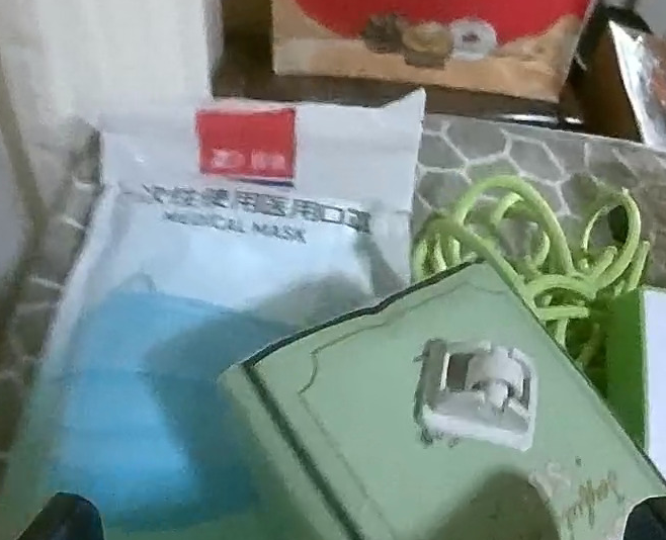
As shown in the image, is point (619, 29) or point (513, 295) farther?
point (619, 29)

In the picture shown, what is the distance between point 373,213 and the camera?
0.272 meters

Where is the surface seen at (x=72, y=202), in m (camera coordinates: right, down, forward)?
(-0.130, -0.035, 0.293)

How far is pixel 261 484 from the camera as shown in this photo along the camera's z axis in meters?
0.149

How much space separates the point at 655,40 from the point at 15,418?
79.7cm

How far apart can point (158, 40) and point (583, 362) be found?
0.400 metres

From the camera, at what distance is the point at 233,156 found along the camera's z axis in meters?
0.283

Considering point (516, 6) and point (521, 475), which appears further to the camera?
point (516, 6)

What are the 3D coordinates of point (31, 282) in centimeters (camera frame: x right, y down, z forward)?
(-13.7, 0.4, 26.2)

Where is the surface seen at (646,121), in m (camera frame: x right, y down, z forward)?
(0.330, -0.164, 0.595)

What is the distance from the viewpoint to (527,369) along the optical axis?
142mm

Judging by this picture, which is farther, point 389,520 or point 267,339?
point 267,339

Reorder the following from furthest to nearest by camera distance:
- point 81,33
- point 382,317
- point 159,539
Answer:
point 81,33 > point 159,539 > point 382,317

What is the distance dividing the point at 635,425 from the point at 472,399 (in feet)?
0.306

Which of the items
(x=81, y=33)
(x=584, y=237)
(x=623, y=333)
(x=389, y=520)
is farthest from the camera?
(x=81, y=33)

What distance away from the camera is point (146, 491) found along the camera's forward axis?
184 mm

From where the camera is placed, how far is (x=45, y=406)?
0.204 metres

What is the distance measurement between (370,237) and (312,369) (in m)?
0.128

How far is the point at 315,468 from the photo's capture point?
12.9cm

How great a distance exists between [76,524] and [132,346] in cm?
12.4

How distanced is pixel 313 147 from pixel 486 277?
0.430 ft

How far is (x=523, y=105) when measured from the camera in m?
0.675

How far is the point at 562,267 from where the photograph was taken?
219 mm
